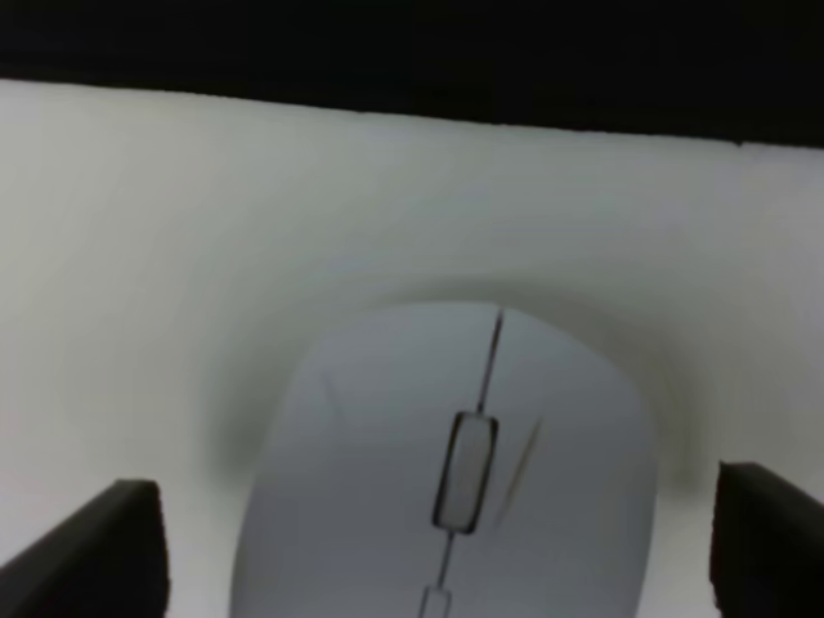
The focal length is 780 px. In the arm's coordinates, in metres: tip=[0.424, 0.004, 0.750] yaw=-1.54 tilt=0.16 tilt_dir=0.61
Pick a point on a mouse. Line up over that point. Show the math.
Mouse: at (451, 496)
Going straight down, the gripper lands at: (432, 485)
Error right in the picture ≈ 0.003 m
Error up in the picture ≈ -0.001 m
Picture right, in the arm's axes = (cos(yaw), sin(yaw)) = (cos(-1.54), sin(-1.54)) = (0.031, -1.000)
Picture up, in the arm's axes = (-sin(yaw), cos(yaw)) = (1.000, 0.031)
Move = error right * picture right + error up * picture up = 0.003 * (0.031, -1.000) + (-0.001) * (1.000, 0.031) = (-0.001, -0.003) m
Target = tip + move = (0.424, 0.004) + (-0.001, -0.003) = (0.423, 0.001) m
Length of the move = sqrt((-0.001)^2 + (-0.003)^2) = 0.003 m
Already lined up (within 0.02 m)? 0.003 < 0.02, so yes
